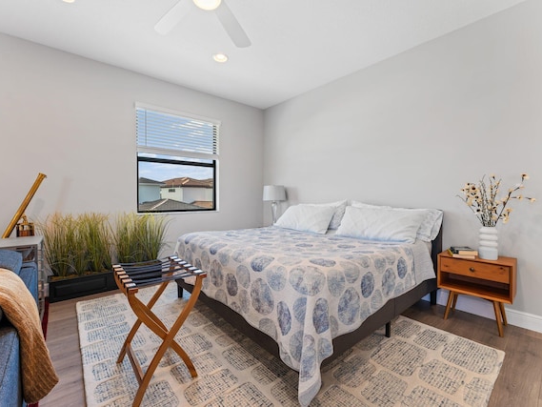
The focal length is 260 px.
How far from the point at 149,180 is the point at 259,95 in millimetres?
2146

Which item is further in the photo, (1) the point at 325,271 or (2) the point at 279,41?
(2) the point at 279,41

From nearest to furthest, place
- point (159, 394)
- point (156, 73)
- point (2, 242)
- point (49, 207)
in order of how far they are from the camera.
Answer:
1. point (159, 394)
2. point (2, 242)
3. point (49, 207)
4. point (156, 73)

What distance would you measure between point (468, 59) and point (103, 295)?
439 centimetres

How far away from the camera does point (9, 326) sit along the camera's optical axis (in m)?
0.88

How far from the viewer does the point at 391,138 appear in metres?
3.05

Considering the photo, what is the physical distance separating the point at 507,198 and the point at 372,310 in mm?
1485

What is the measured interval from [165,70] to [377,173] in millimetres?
2965

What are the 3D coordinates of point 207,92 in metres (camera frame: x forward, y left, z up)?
(3.98, 1.00, 1.72)

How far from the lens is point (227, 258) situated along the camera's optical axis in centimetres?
197

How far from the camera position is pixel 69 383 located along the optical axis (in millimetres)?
1470

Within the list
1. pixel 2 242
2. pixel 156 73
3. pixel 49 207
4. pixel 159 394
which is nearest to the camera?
pixel 159 394

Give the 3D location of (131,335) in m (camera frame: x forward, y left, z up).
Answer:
(1.66, 0.91, -0.87)

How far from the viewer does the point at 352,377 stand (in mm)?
1586

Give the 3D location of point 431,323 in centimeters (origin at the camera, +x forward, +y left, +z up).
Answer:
(230, -139, -104)

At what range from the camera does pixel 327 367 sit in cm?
168

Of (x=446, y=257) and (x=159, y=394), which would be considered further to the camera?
(x=446, y=257)

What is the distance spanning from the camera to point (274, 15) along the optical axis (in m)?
2.31

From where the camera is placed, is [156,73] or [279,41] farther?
[156,73]

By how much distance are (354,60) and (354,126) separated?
0.76 meters

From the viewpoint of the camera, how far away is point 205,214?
160 inches

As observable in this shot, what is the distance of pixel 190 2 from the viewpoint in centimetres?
178

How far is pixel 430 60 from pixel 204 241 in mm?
2933
